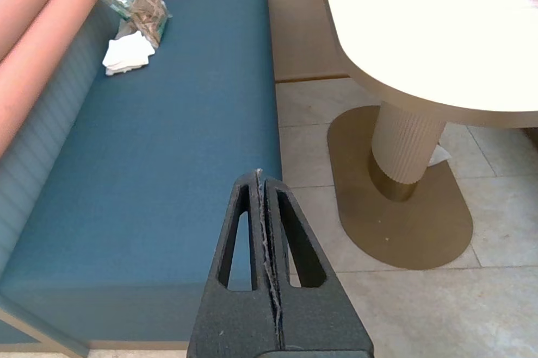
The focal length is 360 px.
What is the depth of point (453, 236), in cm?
111.2
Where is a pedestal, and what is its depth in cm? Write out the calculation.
Position in the image: (405, 217)
Endpoints: (336, 197), (454, 178)
Span in pixels = √((454 − 336)² + (197 − 178)²) = 120 px
True span ≈ 41.8 cm
Distance = focal length × true span ÷ span in pixels = 360 × 41.8 ÷ 120 = 125.4 cm
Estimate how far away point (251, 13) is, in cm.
113.9
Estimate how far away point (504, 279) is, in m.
1.012
